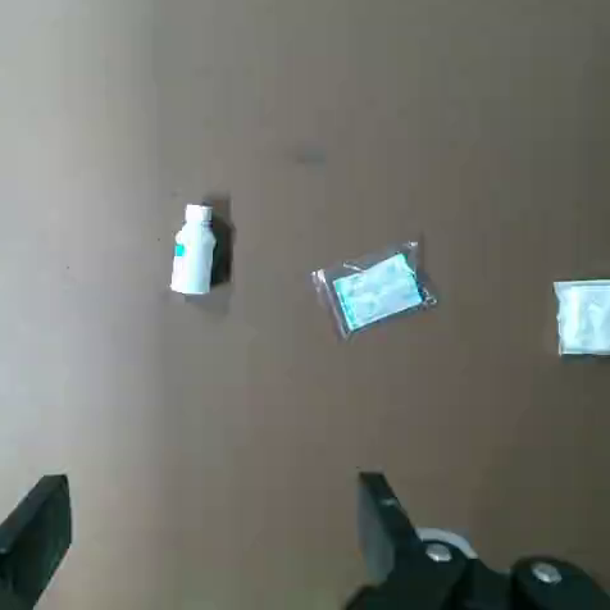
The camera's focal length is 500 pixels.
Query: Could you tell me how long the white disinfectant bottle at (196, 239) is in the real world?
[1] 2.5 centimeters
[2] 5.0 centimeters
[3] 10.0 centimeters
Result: [3] 10.0 centimeters
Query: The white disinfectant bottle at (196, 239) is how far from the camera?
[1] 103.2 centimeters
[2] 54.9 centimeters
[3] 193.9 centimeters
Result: [2] 54.9 centimeters
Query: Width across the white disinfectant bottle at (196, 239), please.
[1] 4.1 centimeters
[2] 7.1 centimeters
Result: [1] 4.1 centimeters
